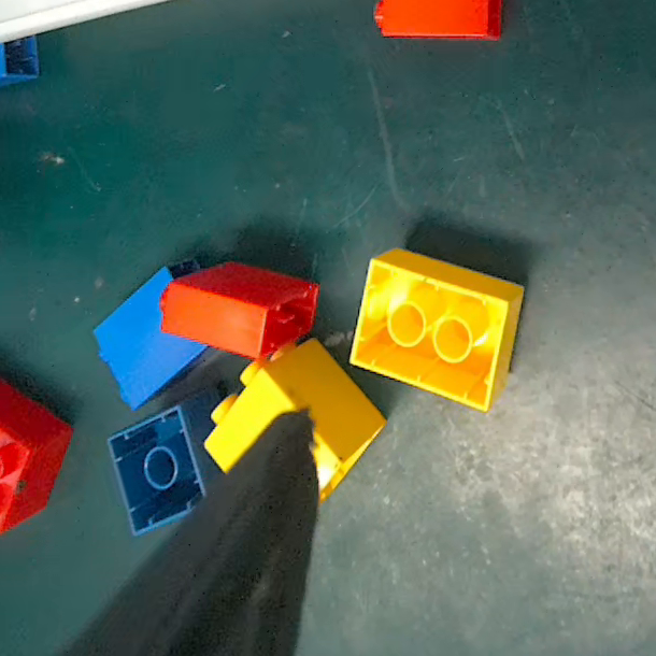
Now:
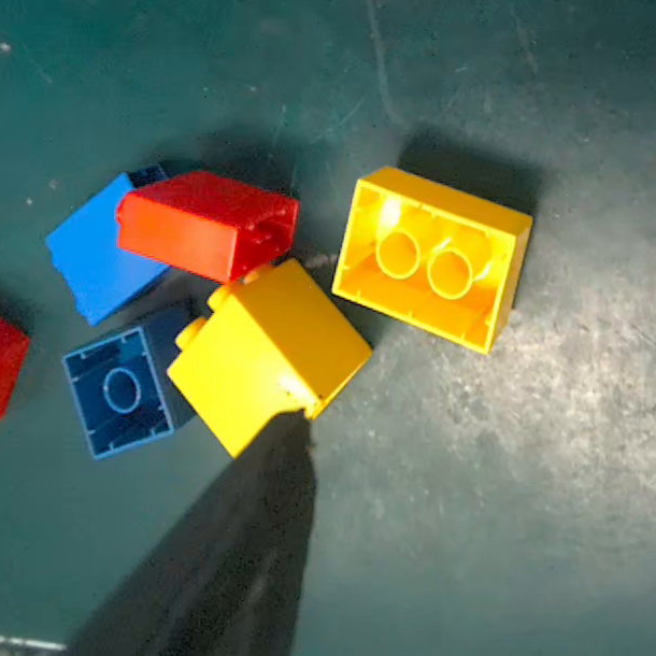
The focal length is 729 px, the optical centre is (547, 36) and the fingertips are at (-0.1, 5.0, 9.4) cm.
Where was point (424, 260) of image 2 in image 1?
[429, 329]
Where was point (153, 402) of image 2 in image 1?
[189, 477]
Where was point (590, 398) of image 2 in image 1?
[582, 453]
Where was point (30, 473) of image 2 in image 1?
[72, 557]
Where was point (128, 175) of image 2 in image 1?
[168, 269]
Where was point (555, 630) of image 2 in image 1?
out of view
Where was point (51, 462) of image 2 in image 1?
[92, 545]
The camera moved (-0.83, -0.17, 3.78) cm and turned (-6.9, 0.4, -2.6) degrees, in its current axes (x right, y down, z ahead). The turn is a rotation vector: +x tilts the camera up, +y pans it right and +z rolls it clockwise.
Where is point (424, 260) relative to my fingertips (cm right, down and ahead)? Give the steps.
Match in image 1: (429, 329)
Lens distortion: small, but non-square pixels can throw off triangulation
Depth ≈ 20.4 cm
Right of the camera ≈ -3.5 cm
Down from the camera ≈ 5.9 cm
Offset = (right, down, depth) - fingertips = (-3.5, 5.9, 20.4) - (-0.1, 5.0, 9.4) = (-3.4, 0.9, 11.0) cm
Between the fingers? no
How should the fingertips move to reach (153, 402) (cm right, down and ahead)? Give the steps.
Match in image 1: (189, 477)
Lens distortion: small, but non-square pixels can throw off triangulation
Depth ≈ 23.2 cm
Right of the camera ≈ -12.6 cm
Down from the camera ≈ 11.0 cm
Offset = (right, down, depth) - fingertips = (-12.6, 11.0, 23.2) - (-0.1, 5.0, 9.4) = (-12.5, 6.0, 13.8) cm
Between the fingers? no
